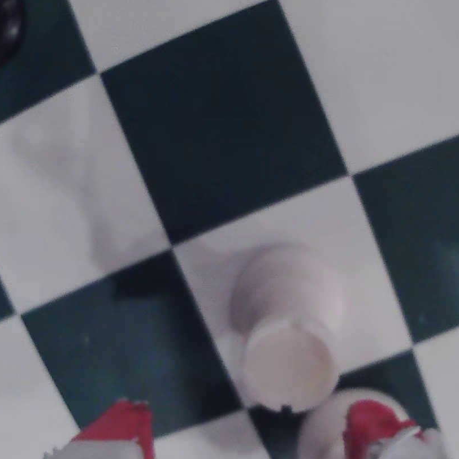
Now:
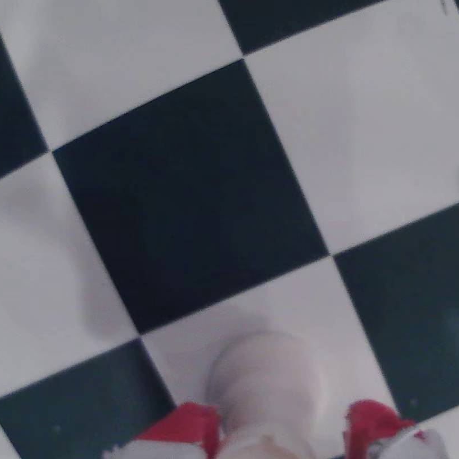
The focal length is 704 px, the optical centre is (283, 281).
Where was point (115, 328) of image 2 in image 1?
[150, 239]
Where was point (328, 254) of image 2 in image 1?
[347, 174]
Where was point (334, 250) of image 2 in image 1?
[353, 170]
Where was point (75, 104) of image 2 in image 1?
[123, 32]
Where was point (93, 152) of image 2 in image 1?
[138, 76]
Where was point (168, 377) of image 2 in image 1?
[196, 286]
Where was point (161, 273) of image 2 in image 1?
[195, 187]
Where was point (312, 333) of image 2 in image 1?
[330, 247]
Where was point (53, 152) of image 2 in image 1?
[101, 74]
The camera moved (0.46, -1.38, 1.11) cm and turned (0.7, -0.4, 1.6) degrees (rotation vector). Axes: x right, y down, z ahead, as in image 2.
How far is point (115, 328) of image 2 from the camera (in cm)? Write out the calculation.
Match in image 1: (150, 239)
Lens distortion: too large to triangulate
Depth by eye ≈ 11.9 cm
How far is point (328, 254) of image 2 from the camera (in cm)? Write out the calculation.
Match in image 1: (347, 174)
Lens distortion: small
Without the rotation = (347, 174) rotated by (-0.7, 0.4, -1.6) degrees = (349, 181)
Shift in y = 181 - 254 = -73 px
Pixels from centre = 181 - 281 = -100 px
Depth = (focal length * move down - pixels from centre * move ahead) / shift = (704 * (-1.38) - (-100) * 1.11) / (-73) = (-971.52 - (-111)) / (-73) = -860.52 / (-73) = 11.8 cm
